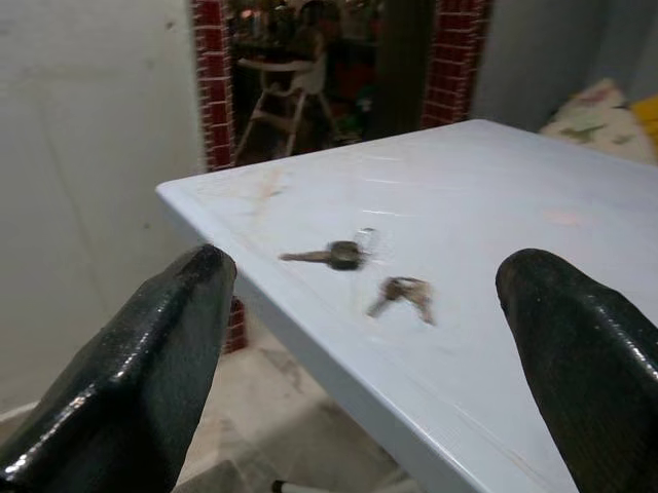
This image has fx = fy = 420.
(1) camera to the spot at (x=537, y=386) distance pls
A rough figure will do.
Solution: Approximately 9 centimeters.
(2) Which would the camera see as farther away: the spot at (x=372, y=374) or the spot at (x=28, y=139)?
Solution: The spot at (x=28, y=139), I'd say.
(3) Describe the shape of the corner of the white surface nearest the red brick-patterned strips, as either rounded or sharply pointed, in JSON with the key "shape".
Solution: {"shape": "rounded"}
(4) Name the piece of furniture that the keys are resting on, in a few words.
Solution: a white table
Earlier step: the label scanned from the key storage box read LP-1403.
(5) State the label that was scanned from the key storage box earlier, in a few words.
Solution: LP-1403
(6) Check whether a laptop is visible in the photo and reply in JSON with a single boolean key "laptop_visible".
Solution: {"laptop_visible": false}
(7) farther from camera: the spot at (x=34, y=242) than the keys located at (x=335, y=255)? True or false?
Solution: True.
